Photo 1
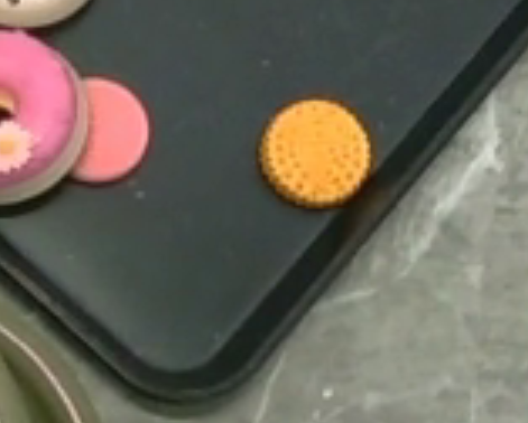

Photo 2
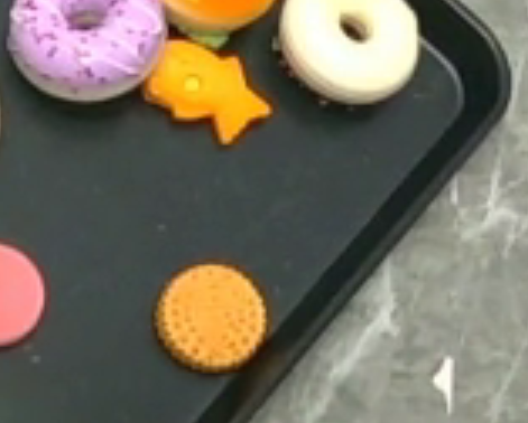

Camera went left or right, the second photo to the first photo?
left
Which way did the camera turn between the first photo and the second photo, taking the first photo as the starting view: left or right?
right
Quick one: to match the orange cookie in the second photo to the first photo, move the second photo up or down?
up
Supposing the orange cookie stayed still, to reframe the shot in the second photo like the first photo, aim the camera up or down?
down
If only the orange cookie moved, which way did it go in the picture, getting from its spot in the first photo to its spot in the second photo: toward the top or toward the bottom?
toward the bottom
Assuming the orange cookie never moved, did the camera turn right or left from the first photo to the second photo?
right
